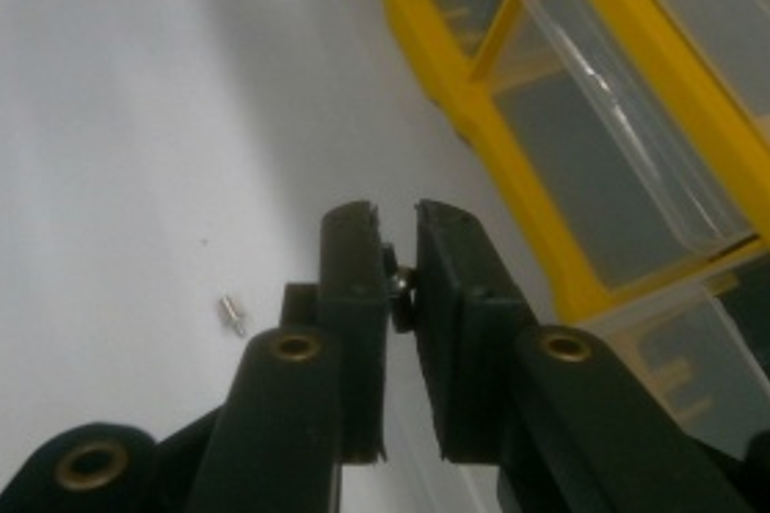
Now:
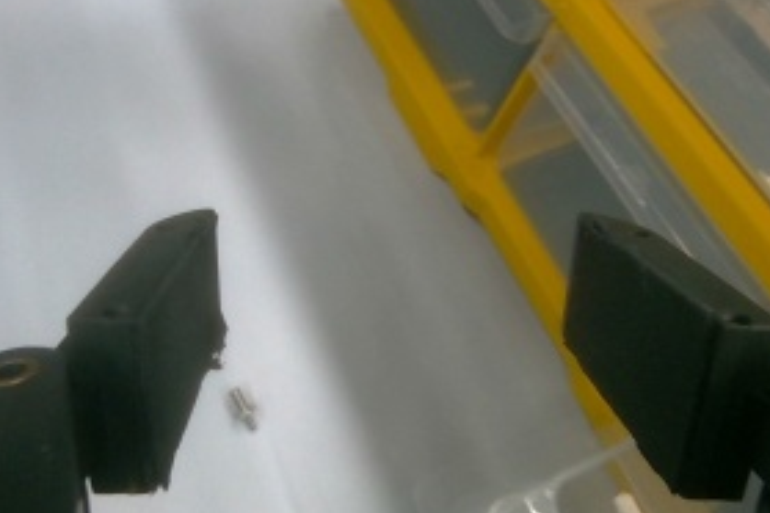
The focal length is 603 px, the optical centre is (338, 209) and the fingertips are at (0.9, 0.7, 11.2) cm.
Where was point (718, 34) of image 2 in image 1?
out of view
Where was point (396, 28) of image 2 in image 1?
out of view
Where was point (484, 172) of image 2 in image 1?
[475, 97]
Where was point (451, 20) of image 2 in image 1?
out of view
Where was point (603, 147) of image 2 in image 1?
[581, 59]
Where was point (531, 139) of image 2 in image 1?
[523, 64]
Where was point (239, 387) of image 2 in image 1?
[229, 295]
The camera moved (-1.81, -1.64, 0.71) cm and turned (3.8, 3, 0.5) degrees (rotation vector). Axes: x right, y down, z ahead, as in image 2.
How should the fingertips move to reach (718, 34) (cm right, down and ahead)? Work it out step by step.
In image 1: out of view, so can't triangulate
Estimated depth ≈ 17.0 cm
Right of the camera ≈ 10.9 cm
Down from the camera ≈ -5.0 cm
From the fingertips = (right, down, depth) - fingertips = (10.9, -5.0, 17.0) - (0.9, 0.7, 11.2) = (10.0, -5.7, 5.8) cm
Would the fingertips close on that exact spot? no
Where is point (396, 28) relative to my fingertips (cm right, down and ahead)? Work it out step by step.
In image 1: out of view, so can't triangulate
Estimated depth ≈ 30.6 cm
Right of the camera = (x - centre x) × depth / focal length = (396 - 338) × 30.6 / 603 = 2.9 cm
Down from the camera = (y - centre y) × depth / focal length = (28 - 209) × 30.6 / 603 = -9.2 cm
From the fingertips = (right, down, depth) - fingertips = (2.9, -9.2, 30.6) - (0.9, 0.7, 11.2) = (2.0, -9.9, 19.4) cm
Would the fingertips close on that exact spot? no
